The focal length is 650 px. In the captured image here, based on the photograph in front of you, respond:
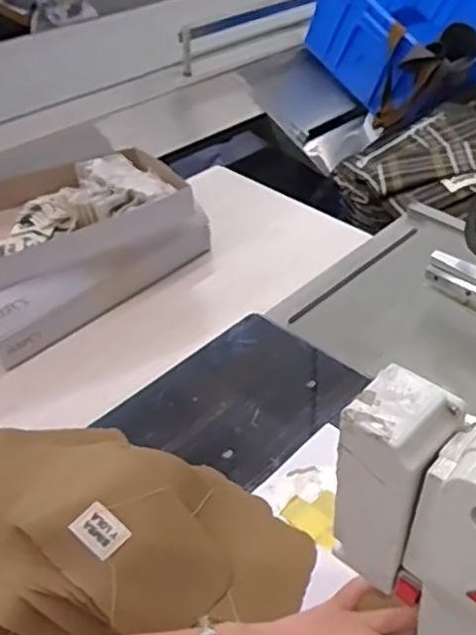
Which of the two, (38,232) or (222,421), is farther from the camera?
(38,232)

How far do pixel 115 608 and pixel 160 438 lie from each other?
0.606 feet

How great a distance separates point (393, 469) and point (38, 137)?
1.10 m

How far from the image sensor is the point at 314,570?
49.8 cm

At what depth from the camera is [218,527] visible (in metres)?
0.51

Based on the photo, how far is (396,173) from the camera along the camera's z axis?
1020 mm

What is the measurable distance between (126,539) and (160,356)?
26.6 centimetres

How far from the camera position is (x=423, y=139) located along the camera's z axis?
108.0 centimetres

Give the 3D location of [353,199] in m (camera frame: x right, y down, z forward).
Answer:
(0.187, -0.189, 1.056)

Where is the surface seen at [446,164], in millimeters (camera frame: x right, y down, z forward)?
(326, -238, 1015)

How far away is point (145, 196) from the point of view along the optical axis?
784 mm

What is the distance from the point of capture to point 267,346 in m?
0.68

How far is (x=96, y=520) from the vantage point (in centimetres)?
48.2

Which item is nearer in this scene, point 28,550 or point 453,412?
point 453,412

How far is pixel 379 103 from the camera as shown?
1.51 metres

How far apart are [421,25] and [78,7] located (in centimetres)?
95.7

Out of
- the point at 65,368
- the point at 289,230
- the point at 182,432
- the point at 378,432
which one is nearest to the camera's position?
the point at 378,432

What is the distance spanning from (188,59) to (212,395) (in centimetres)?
102.4

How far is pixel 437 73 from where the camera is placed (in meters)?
1.36

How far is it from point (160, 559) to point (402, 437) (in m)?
0.26

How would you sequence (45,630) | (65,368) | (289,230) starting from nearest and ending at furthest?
(45,630)
(65,368)
(289,230)

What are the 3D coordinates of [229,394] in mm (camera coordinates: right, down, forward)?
(-8, 76, 645)

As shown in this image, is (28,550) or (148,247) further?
(148,247)
